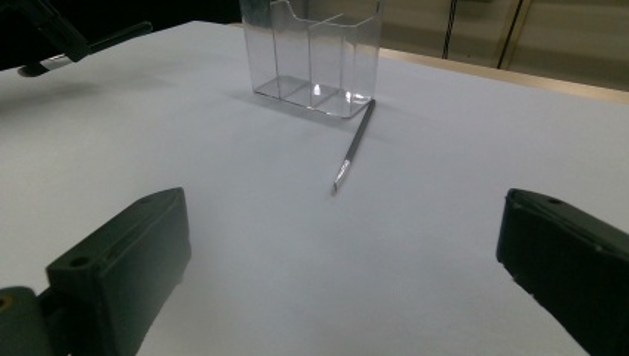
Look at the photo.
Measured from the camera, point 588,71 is 114.5 cm away.
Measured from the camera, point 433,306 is 15.9 cm away.
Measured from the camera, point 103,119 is 32.2 cm away.
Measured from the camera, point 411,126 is 29.6 cm away.
